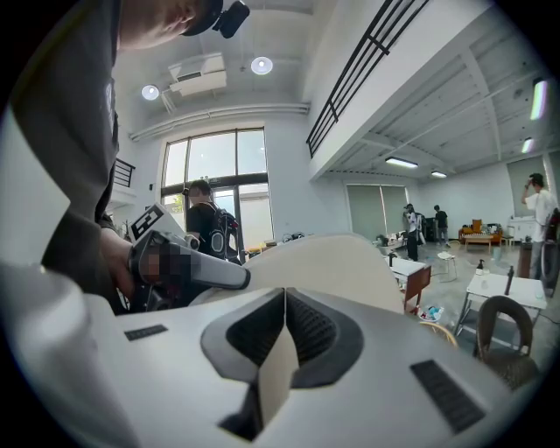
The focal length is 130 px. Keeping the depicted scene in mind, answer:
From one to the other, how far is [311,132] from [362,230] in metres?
3.47

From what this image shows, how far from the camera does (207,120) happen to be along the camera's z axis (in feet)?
10.85

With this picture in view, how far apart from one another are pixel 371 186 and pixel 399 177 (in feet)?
5.93

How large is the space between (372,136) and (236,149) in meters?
3.62

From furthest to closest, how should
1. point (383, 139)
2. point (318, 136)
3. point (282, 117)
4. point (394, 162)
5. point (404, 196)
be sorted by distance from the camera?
point (404, 196) > point (282, 117) > point (318, 136) > point (394, 162) > point (383, 139)

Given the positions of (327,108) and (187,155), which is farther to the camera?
(187,155)

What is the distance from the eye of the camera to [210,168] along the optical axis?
3582 millimetres

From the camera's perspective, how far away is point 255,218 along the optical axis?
3689 mm

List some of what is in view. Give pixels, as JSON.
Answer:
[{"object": "cushion", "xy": [337, 267]}]

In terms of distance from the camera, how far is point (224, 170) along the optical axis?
3629mm

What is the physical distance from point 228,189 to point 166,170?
2.49 metres

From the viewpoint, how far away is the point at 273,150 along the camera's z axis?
11.713 ft

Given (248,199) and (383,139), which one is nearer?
(383,139)

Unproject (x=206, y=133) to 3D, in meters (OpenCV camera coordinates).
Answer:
(-2.610, -2.964, 3.584)

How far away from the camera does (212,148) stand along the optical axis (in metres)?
3.61

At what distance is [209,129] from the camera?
346.9cm

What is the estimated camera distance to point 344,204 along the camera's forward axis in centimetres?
382.6

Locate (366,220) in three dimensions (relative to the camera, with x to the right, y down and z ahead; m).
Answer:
(2.814, -0.021, 4.099)
